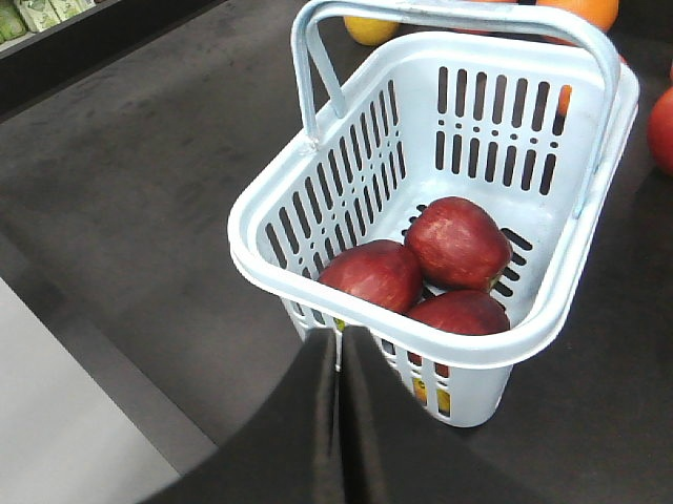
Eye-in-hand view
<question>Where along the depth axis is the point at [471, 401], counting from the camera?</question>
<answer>Approximately 0.306m.</answer>
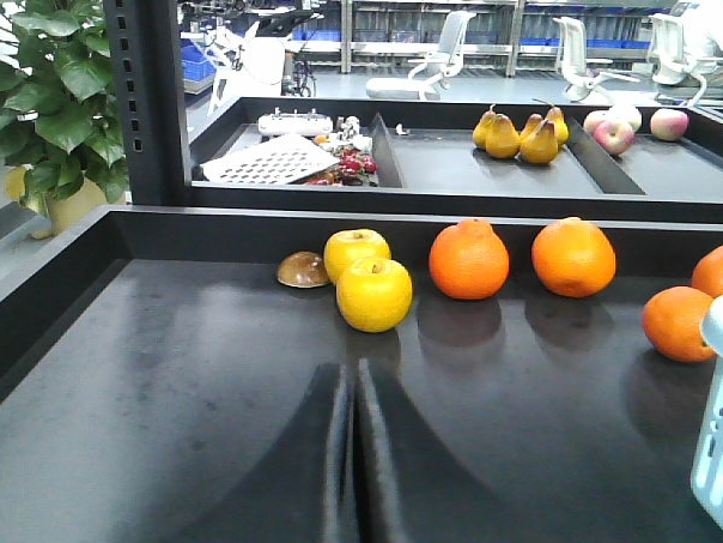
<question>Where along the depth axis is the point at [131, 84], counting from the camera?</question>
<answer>Approximately 0.760m.</answer>
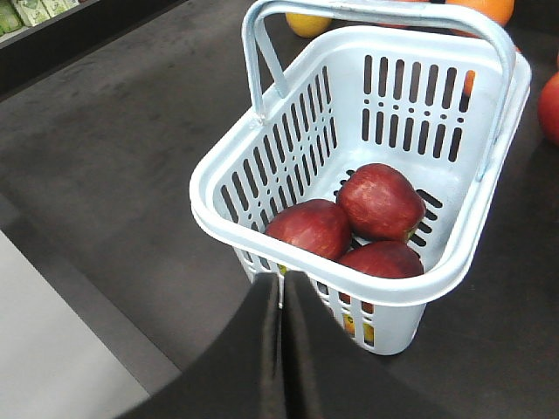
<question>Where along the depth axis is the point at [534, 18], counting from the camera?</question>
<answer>Approximately 0.647m.</answer>
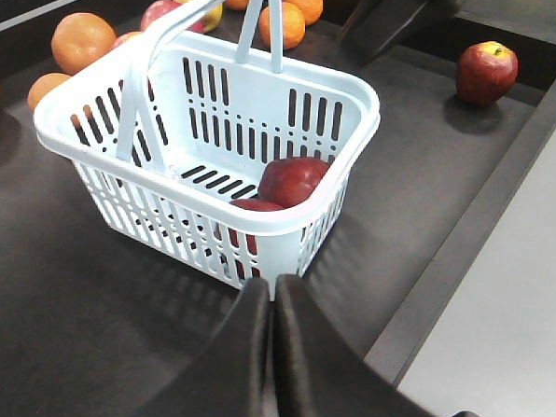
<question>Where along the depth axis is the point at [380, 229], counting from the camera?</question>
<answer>Approximately 0.489m.</answer>
